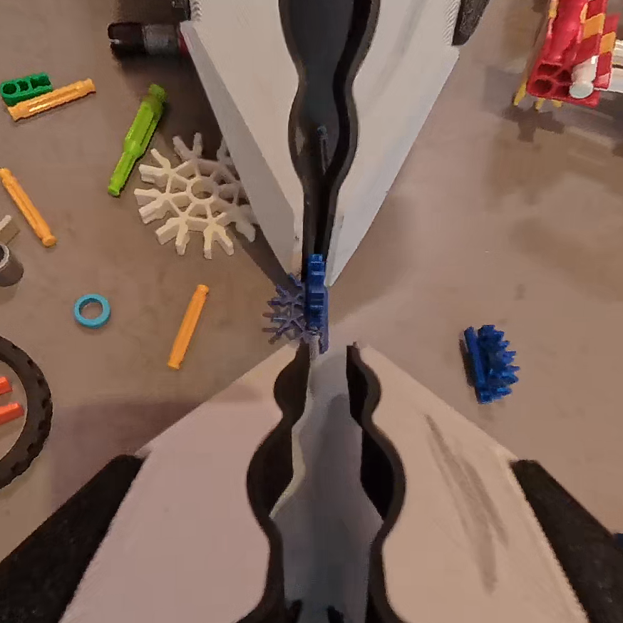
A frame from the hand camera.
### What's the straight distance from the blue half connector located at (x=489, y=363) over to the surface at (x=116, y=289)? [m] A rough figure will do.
0.11 m.

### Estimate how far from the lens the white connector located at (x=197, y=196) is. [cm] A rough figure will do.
18 cm.

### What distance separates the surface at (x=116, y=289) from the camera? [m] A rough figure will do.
0.17 m.

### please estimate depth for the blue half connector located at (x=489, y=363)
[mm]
162 mm.

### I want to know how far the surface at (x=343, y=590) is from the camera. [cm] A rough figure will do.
14 cm.

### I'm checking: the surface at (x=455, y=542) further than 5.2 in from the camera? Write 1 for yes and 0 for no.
0

